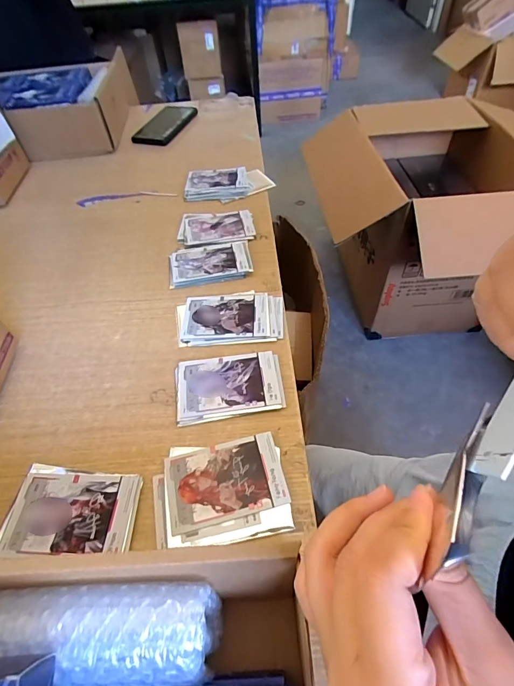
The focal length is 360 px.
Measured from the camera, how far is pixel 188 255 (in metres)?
0.506

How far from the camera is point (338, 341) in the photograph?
1335 millimetres

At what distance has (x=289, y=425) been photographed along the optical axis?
0.346m

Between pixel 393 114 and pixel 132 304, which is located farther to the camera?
pixel 393 114

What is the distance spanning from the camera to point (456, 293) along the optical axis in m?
1.173

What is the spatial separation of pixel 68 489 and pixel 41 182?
616 millimetres

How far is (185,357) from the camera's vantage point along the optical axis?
405 millimetres

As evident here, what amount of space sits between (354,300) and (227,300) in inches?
46.47

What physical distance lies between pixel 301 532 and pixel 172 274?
1.127 feet

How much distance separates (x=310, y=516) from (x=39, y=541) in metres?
0.217

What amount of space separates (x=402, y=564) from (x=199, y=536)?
20.6 centimetres

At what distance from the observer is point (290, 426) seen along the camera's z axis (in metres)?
0.345

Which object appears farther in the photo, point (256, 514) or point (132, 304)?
point (132, 304)

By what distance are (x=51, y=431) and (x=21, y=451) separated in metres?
0.028

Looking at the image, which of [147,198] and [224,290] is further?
[147,198]

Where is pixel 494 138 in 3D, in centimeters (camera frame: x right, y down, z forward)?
(75.2, -64.8, 115.0)

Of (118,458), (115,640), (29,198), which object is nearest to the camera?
(115,640)

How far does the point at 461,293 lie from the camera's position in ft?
3.857

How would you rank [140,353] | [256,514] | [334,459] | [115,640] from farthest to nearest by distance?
[334,459]
[140,353]
[256,514]
[115,640]

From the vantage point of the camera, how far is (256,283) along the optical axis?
47.0 cm

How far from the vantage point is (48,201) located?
63.4 centimetres

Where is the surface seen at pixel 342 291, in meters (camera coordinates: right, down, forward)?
(0.366, -0.220, 1.554)

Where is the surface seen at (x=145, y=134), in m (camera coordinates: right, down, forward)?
(-0.232, -0.433, 0.754)
